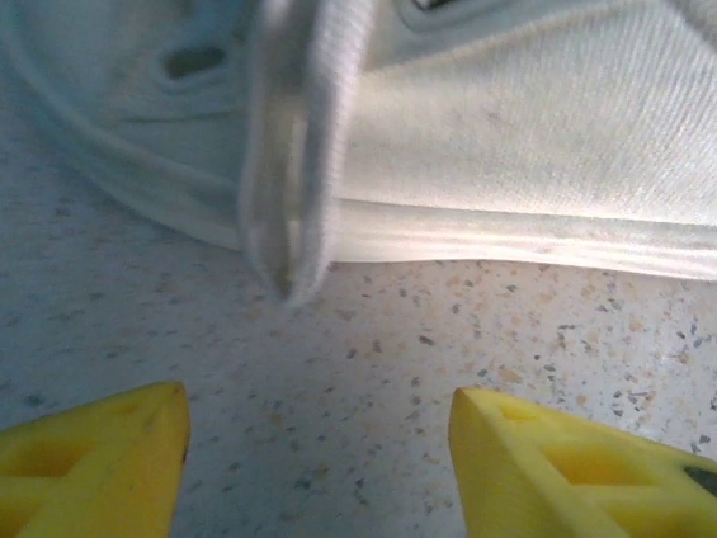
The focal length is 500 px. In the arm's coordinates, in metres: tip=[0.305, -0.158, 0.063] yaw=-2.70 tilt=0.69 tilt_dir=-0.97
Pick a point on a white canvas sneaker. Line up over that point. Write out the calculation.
White canvas sneaker: at (442, 126)
Going straight down, the gripper lands at: (342, 387)
Gap right in the image ≈ 0.026 m
Gap up in the image ≈ 0.055 m
Image right, in the arm's axes = (cos(yaw), sin(yaw)) = (cos(-2.70), sin(-2.70)) = (-0.904, -0.427)
Image up, in the arm's axes = (-sin(yaw), cos(yaw)) = (0.427, -0.904)
Move = gap right × image right + gap up × image up = 0.026 × (-0.904, -0.427) + 0.055 × (0.427, -0.904) = (0.000, -0.061) m
New position = tip + move = (0.305, -0.158) + (0.000, -0.061) = (0.305, -0.219) m
Distance to move = √(0.000² + (-0.061)²) = 0.061 m
Lined up already (within 0.02 m)? 0.061 ≥ 0.02, so no
